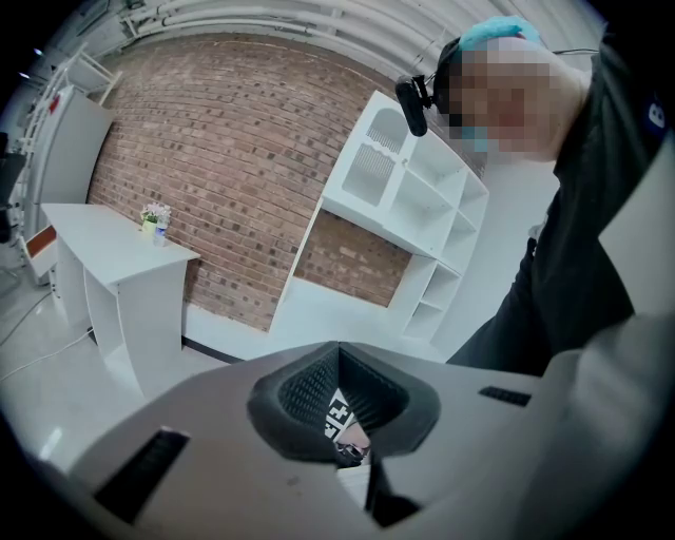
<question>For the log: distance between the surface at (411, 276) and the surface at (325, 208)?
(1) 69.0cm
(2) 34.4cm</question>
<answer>1</answer>
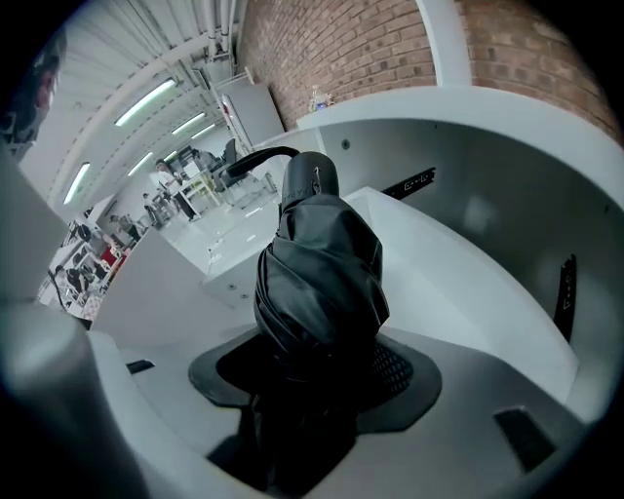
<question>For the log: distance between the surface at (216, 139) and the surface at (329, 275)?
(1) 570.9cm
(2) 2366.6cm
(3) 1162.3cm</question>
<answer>1</answer>
